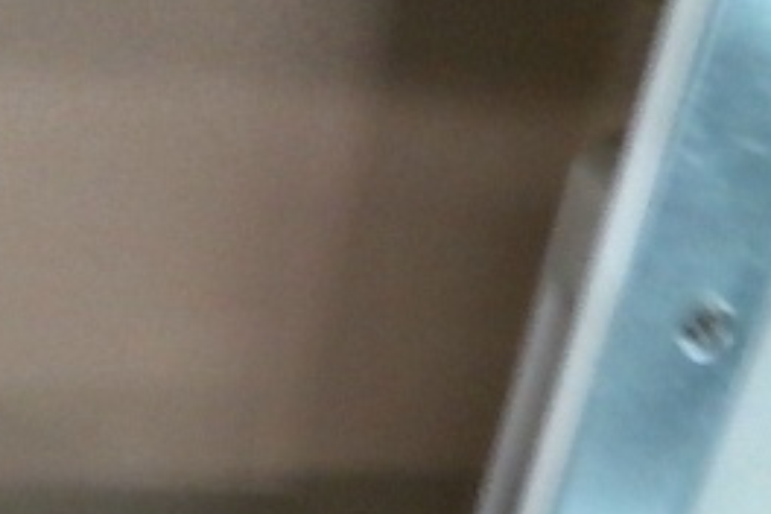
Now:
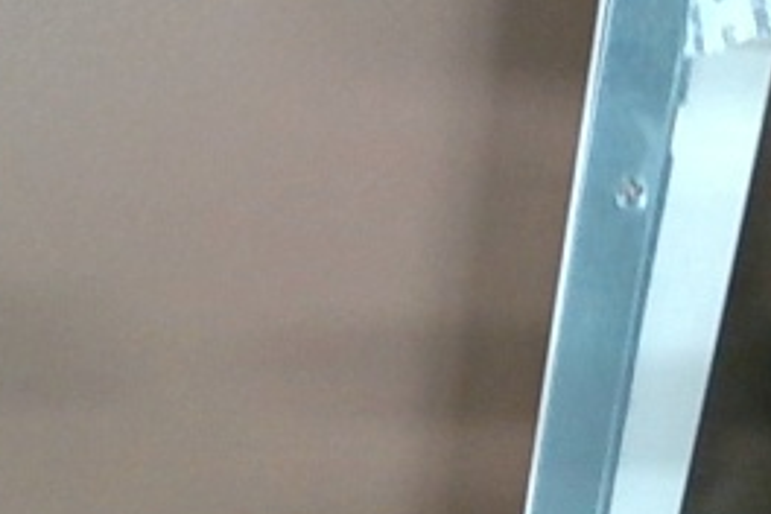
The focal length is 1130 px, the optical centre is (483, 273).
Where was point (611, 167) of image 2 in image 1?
[677, 279]
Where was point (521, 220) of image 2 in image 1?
[438, 301]
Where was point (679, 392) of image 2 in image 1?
out of view
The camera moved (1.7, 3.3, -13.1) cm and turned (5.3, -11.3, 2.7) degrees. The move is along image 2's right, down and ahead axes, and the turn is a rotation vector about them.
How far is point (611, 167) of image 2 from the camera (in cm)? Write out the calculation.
Match in image 1: (677, 279)
Lens distortion: small
With the camera's turn undone = (677, 279) rotated by (-5.3, 11.3, -2.7) degrees = (922, 372)
Shift in x = 922 - 611 = 311 px
Pixels from centre = 922 - 483 = 439 px
Depth = (focal length * move right - pixels from centre * move ahead) / shift = (1130 * 1.7 - 439 * (-13.1)) / 311 = (1921 - (-5750.9)) / 311 = 7671.9 / 311 = 24.7 cm
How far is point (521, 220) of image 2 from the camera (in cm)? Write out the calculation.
Match in image 1: (438, 301)
Lens distortion: small
With the camera's turn undone = (438, 301) rotated by (-5.3, 11.3, -2.7) degrees = (667, 404)
Shift in y = 404 - 220 = 184 px
Pixels from centre = 404 - 273 = 131 px
Depth = (focal length * move down - pixels from centre * move ahead) / shift = (1130 * 3.3 - 131 * (-13.1)) / 184 = (3729 - (-1716.1)) / 184 = 5445.1 / 184 = 29.6 cm
